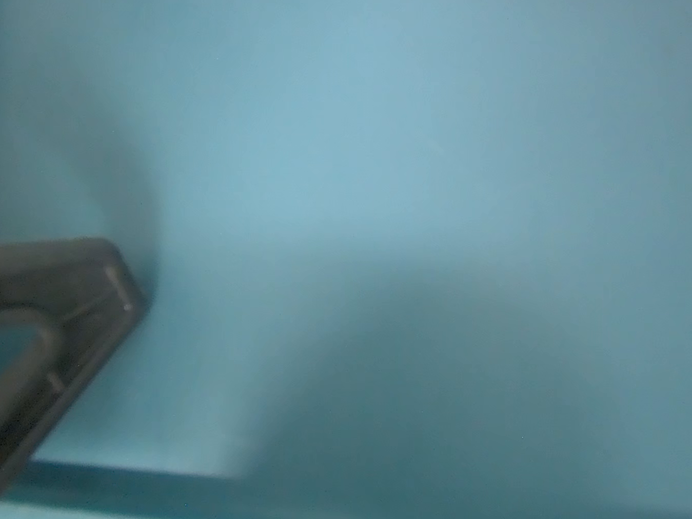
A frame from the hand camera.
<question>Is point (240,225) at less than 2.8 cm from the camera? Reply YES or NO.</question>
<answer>NO.</answer>
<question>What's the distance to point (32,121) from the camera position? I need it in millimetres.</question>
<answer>The depth is 74 mm.</answer>
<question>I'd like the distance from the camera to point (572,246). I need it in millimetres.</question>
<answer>57 mm or so.</answer>
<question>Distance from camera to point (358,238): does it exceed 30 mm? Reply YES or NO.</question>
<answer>YES.</answer>
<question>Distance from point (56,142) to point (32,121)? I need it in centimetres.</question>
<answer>Straight line: 0.8 cm.</answer>
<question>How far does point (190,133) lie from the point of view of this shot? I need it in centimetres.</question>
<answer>Somewhere near 6.8 cm.</answer>
